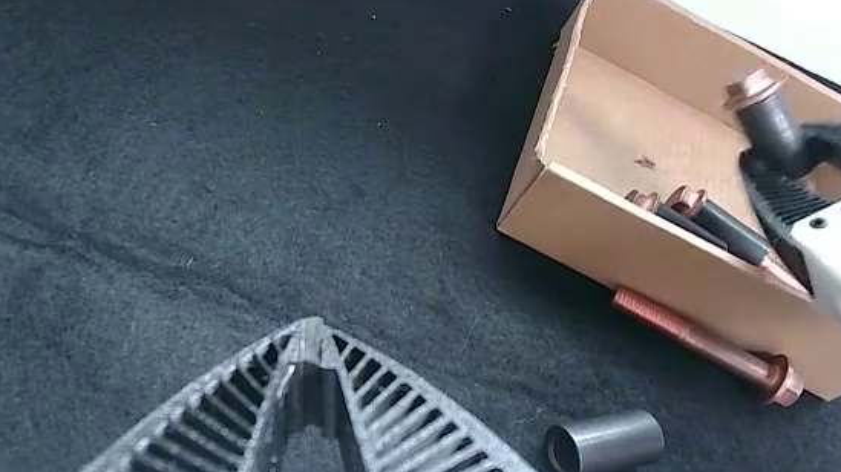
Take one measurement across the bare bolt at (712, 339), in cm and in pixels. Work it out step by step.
Actual size ≈ 7.2 cm
Opposite edges: (638, 293), (800, 394)
Apparent size = √((800 - 638)² + (394 - 293)²) = 191 px
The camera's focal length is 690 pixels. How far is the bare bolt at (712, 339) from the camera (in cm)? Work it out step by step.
Depth = focal length · actual size / apparent size = 690 · 7.2 / 191 = 26.0 cm
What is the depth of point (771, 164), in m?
0.269
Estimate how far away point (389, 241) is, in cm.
25.4
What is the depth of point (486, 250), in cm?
26.8
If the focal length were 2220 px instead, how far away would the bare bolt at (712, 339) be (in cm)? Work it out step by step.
Depth = focal length · actual size / apparent size = 2220 · 7.2 / 191 = 83.7 cm
